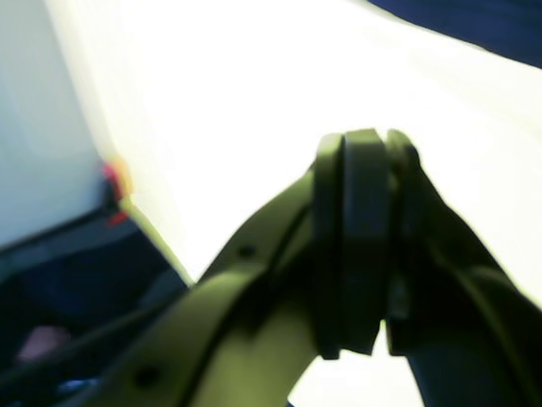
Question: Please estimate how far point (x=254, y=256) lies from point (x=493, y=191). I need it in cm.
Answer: 18.4 centimetres

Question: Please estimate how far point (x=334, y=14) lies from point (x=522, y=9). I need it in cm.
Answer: 11.5 centimetres

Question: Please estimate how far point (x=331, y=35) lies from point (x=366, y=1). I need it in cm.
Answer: 3.8 centimetres

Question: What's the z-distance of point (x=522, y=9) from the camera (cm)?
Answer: 18.9 centimetres

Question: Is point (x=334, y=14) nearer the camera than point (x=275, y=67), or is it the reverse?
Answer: Point (x=334, y=14)

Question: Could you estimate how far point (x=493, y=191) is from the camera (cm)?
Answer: 23.7 centimetres

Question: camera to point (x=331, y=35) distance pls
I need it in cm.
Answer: 29.1 centimetres

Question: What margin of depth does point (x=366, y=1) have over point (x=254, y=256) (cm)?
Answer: 16.6 centimetres

